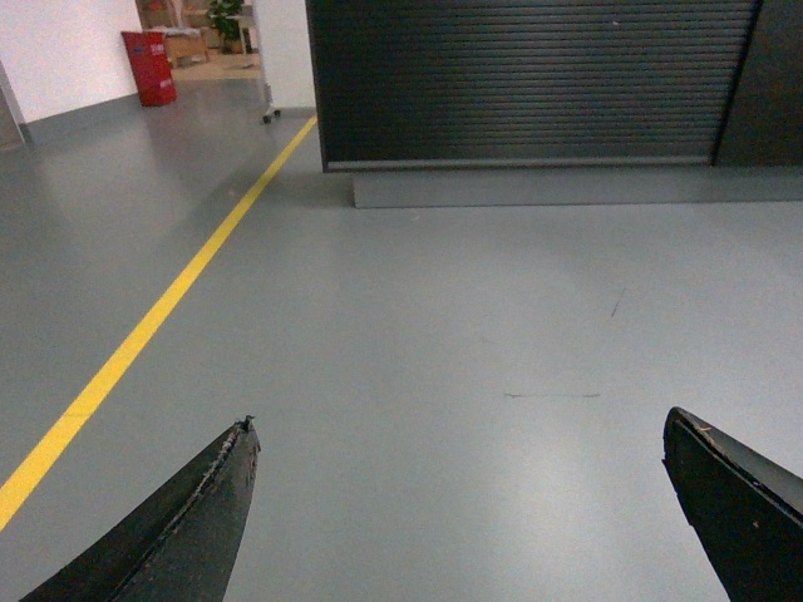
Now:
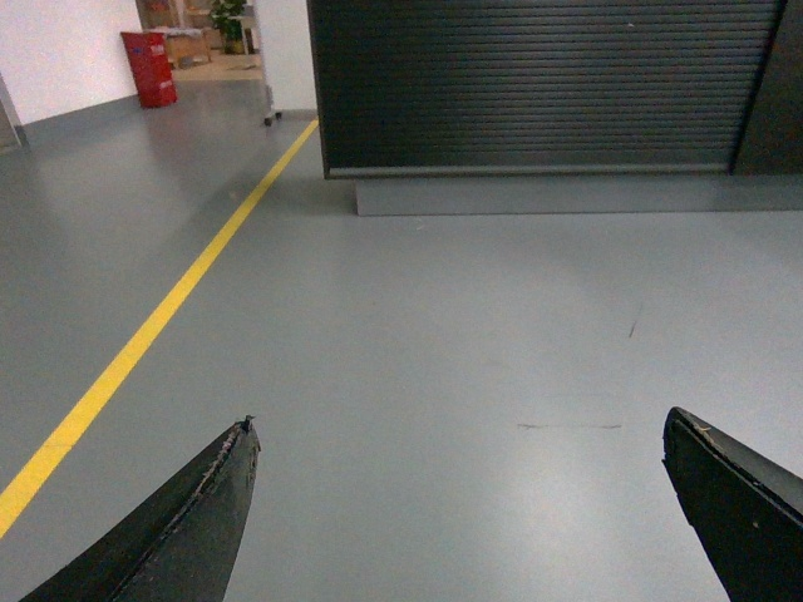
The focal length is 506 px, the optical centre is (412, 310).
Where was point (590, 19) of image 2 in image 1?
[576, 17]
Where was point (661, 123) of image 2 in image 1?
[646, 117]
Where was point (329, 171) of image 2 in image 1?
[327, 165]
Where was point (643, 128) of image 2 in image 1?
[628, 122]
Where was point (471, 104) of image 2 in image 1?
[463, 99]
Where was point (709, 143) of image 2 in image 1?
[692, 136]
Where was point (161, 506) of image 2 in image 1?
on the gripper
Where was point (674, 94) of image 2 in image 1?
[658, 89]
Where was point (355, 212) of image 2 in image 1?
[353, 205]
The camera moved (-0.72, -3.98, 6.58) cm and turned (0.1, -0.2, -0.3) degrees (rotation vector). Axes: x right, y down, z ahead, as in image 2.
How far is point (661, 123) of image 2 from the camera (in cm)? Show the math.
Same point in image 1: (646, 117)
Lens distortion: small
Corrected for the turn = (646, 117) rotated by (-0.1, 0.2, 0.3) degrees = (649, 119)
Disparity in x = 649 - 661 = -12 px
Pixels from centre = 649 - 412 = 237 px
Depth = (focal length * move right - pixels from centre * move ahead) / disparity = (506 * (-0.72) - 237 * 6.58) / (-12) = (-364.32 - 1559.46) / (-12) = -1923.78 / (-12) = 160.3 cm
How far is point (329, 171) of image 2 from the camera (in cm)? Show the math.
Same point in image 1: (327, 165)
Lens distortion: small
Corrected for the turn = (327, 165) rotated by (-0.1, 0.2, 0.3) degrees = (330, 166)
Disparity in y = 166 - 171 = -5 px, too small to triangulate
Estimated depth: about 163.8 cm
